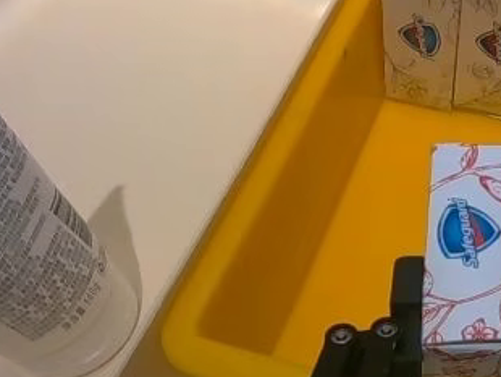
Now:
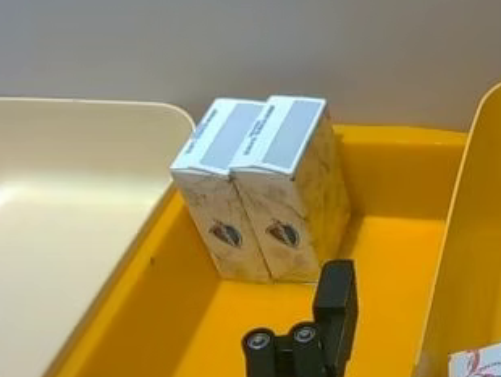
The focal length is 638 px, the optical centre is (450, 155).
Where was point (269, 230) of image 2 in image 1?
[481, 38]
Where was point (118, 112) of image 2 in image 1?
out of view
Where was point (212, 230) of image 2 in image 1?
[403, 30]
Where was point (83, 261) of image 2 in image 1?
[202, 59]
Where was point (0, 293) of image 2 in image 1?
[104, 84]
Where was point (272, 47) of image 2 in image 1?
out of view
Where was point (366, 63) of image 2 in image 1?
out of view
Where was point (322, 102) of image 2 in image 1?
out of view
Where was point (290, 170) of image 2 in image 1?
out of view
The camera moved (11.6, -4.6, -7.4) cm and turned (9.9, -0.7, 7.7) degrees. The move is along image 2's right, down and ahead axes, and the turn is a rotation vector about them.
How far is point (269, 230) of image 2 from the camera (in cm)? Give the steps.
Same point in image 1: (481, 38)
Lens distortion: small
With the camera's turn undone = (481, 38) rotated by (-9.9, 0.7, -7.7) degrees = (480, 146)
Disparity in x = 480 - 269 = 211 px
Pixels from centre = 480 - 450 = 30 px
Depth = (focal length * move right - pixels from centre * move ahead) / disparity = (638 * 11.6 - 30 * (-7.4)) / 211 = (7400.8 - (-222)) / 211 = 7622.8 / 211 = 36.1 cm
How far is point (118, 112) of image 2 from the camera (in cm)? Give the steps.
Same point in image 1: out of view, so can't triangulate
Depth ~ 42.9 cm
